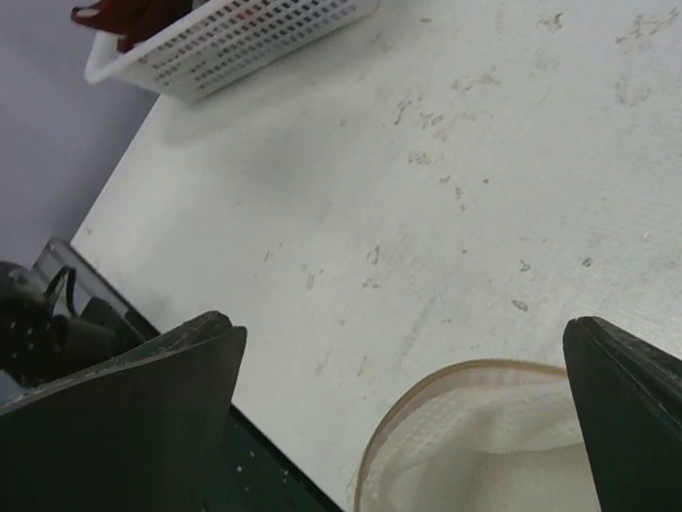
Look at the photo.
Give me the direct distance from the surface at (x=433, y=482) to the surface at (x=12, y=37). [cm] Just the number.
68.8
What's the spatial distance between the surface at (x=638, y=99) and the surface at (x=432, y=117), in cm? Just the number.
15.1
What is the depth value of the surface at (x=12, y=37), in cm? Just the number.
68.4
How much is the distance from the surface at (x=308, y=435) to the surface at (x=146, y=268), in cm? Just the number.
30.6
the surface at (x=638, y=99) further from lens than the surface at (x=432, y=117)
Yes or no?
no
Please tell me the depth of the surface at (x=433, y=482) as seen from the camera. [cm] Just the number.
25.5
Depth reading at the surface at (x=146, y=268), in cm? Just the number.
61.0
